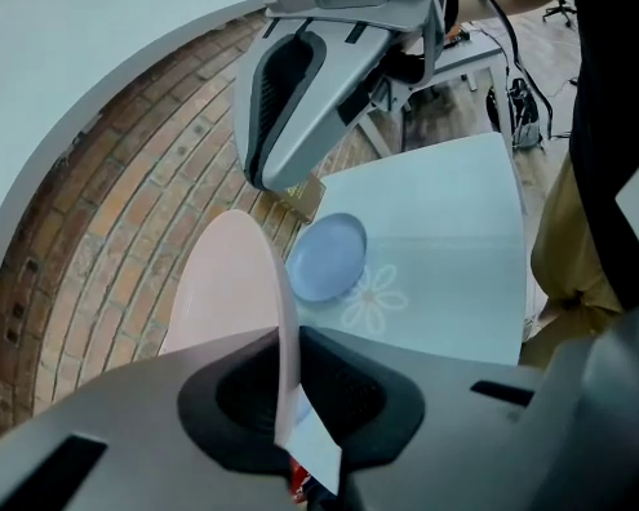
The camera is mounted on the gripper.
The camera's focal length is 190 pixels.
What's the distance from my viewpoint to the spot at pixel 429,284? Answer in cm. Roughly is fine. Return JSON.
Answer: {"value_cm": 35}
The spot at pixel 403,169 is less than 80cm from camera, true? Return JSON.
Answer: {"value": true}
Is the spot at pixel 347,222 nearer the camera than the spot at pixel 390,118 is? Return JSON.
Answer: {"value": true}
Camera-to-spot at pixel 204,123 range? Answer in cm. Roughly is fine. Return JSON.
Answer: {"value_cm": 45}
What is the distance between the camera and the spot at pixel 375,239? Answer in cm. Roughly is fine. Return JSON.
Answer: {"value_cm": 48}
Camera-to-spot at pixel 316,57 range? Answer in cm. Roughly is fine. Return JSON.
Answer: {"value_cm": 7}
